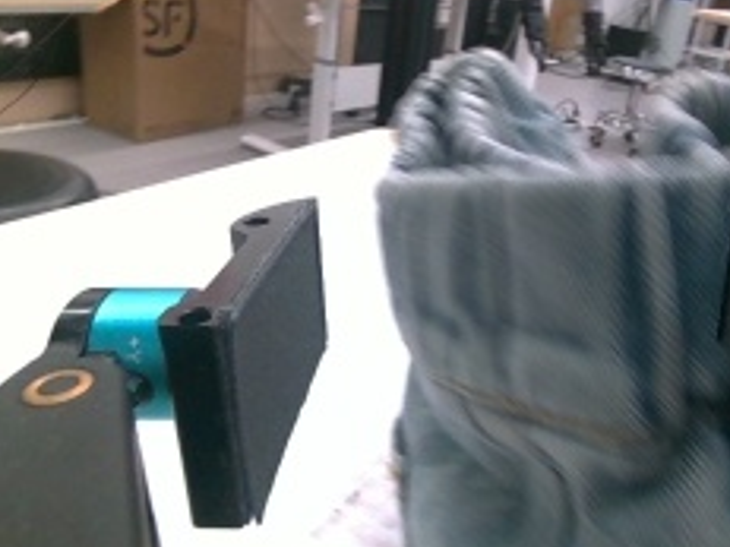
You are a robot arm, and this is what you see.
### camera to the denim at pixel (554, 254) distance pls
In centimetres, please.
around 12.0 centimetres

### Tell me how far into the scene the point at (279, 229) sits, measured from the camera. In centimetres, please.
around 9.7 centimetres

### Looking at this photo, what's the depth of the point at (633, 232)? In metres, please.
around 0.109 metres

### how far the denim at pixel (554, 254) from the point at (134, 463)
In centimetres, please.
around 8.1 centimetres

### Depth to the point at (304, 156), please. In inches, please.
around 23.4 inches

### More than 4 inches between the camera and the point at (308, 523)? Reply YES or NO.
YES

